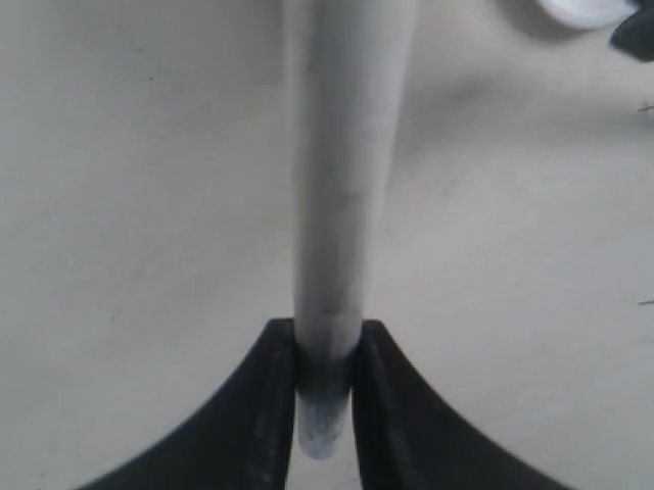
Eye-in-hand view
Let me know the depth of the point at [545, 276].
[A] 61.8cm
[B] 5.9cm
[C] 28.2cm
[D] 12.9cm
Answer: C
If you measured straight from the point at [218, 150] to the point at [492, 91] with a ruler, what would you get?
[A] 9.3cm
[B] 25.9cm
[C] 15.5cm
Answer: C
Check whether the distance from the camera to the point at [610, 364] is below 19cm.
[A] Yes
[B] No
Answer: B
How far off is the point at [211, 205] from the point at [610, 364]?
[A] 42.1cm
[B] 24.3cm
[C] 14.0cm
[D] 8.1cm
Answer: B
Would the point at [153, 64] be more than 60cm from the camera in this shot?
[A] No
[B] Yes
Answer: A
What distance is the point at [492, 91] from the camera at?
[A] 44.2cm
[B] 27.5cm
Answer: B
